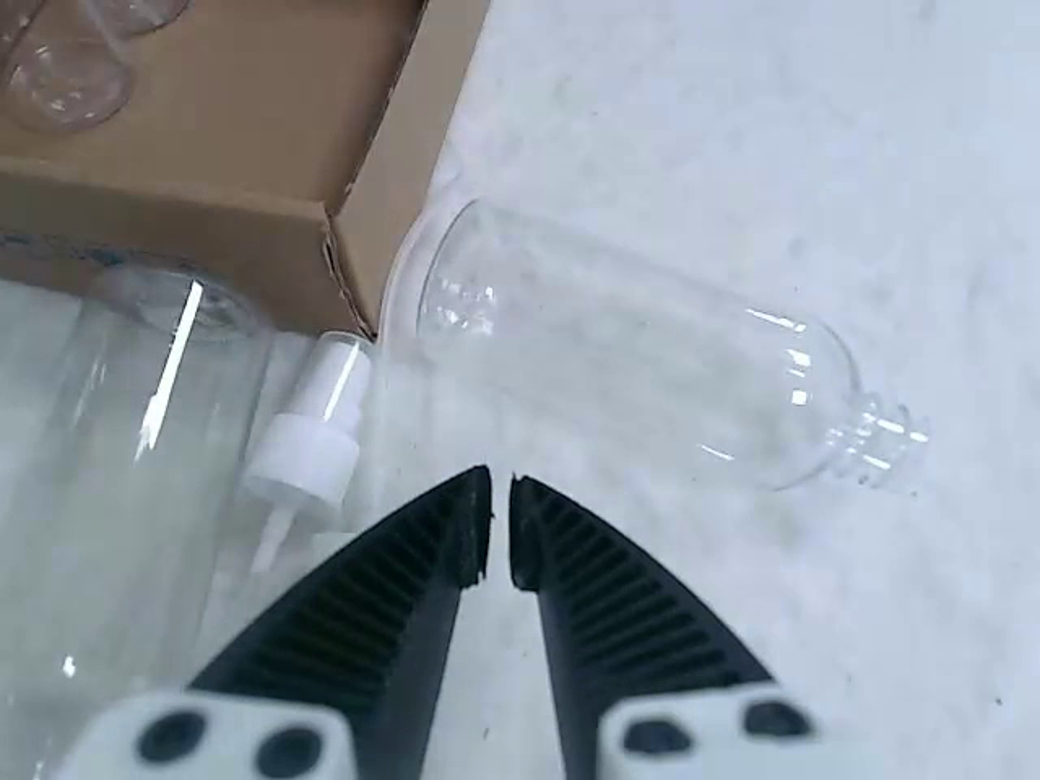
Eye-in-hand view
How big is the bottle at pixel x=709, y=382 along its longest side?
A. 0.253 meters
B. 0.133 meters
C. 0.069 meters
B. 0.133 meters

